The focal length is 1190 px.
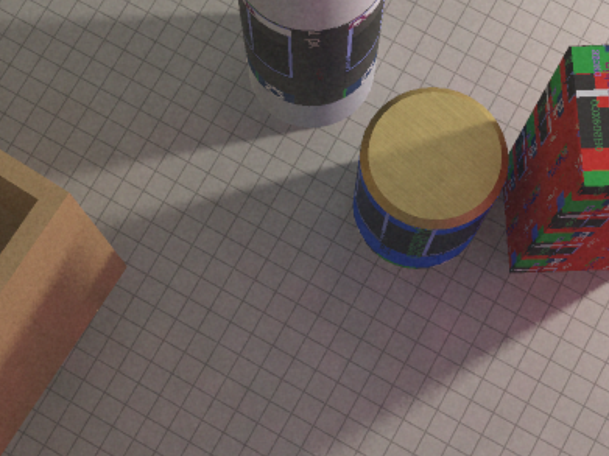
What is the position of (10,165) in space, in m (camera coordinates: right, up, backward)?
(-0.132, 0.028, -0.527)

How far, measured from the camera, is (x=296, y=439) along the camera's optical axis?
667 millimetres

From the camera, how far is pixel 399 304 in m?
0.68

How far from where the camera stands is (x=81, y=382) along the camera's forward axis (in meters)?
0.68

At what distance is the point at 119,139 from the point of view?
70.7cm

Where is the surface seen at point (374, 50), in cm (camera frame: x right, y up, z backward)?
(3.8, 9.7, -64.5)

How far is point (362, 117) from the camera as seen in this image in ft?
2.33

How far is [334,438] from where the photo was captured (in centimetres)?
66.7

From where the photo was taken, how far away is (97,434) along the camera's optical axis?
66.8 centimetres

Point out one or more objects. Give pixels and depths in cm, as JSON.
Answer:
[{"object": "can", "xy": [427, 176], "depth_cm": 58.7}]

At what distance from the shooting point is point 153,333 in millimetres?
681
